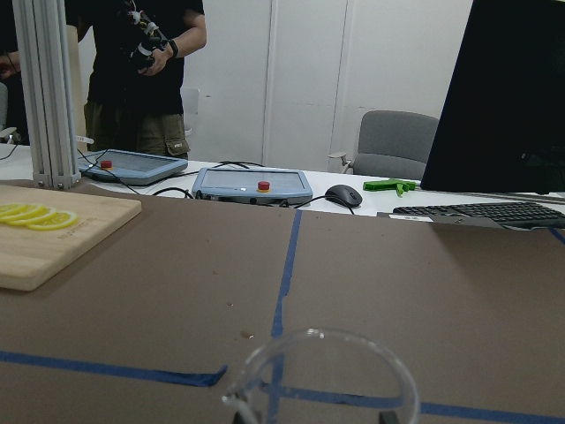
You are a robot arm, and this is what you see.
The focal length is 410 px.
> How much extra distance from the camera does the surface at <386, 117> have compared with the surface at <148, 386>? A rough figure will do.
Approx. 192 cm.
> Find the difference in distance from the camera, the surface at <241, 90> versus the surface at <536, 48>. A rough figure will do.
Approx. 184 cm.
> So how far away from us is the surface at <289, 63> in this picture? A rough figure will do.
Approx. 240 cm.
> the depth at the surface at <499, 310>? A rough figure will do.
Approx. 42 cm.
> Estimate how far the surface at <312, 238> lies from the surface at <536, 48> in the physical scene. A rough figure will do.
Approx. 46 cm.
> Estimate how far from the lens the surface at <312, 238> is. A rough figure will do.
Approx. 56 cm.
